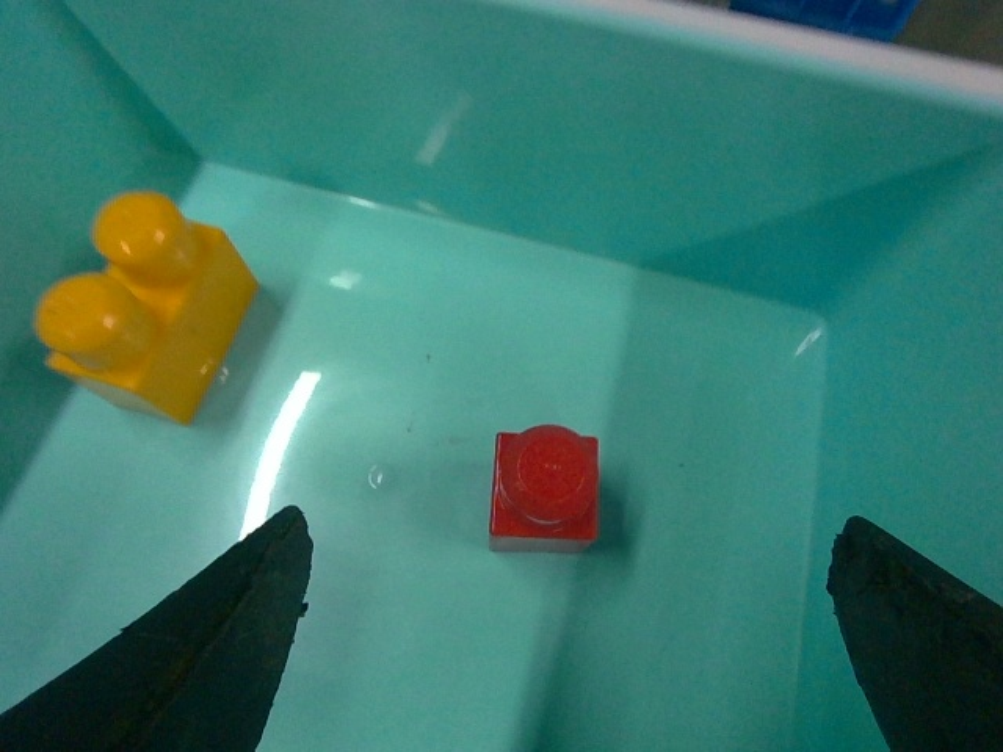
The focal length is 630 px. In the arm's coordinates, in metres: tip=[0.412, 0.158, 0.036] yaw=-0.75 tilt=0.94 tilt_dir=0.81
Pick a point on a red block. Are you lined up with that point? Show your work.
Red block: at (544, 491)
Where the gripper would land if it went straight down: (535, 602)
Error right in the picture ≈ 0.000 m
Error up in the picture ≈ 0.022 m
Picture right, in the arm's axes = (cos(yaw), sin(yaw)) = (cos(-0.75), sin(-0.75)) = (0.732, -0.682)
Picture up, in the arm's axes = (-sin(yaw), cos(yaw)) = (0.682, 0.732)
Move = error right · picture right + error up · picture up = 0.000 · (0.732, -0.682) + 0.022 · (0.682, 0.732) = (0.015, 0.016) m
Goal = tip + move = (0.412, 0.158) + (0.015, 0.016) = (0.427, 0.174) m
Length of the move = √(0.015² + 0.016²) = 0.022 m
Lined up (within 0.02 m)? 0.022 ≥ 0.02, so no
